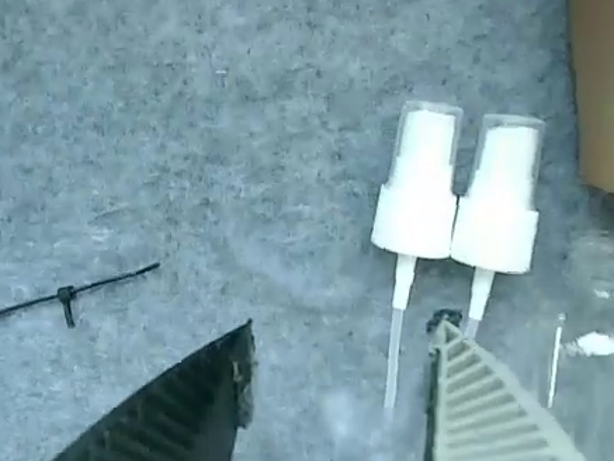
How far off is point (x=35, y=339) from whoever took this picture in mm? A rough figure will do. Leave out the unit.
213
How far off is point (x=571, y=425) from whoever took this picture in mm? A rough figure will do. Leave out the unit.
205
How far off is point (x=495, y=382) from whoever took this picture in mm? A rough figure will do. Leave out the unit.
114
How far off is point (x=416, y=163) from whoever took this picture in mm? A rough figure will do. Leave out the unit.
178
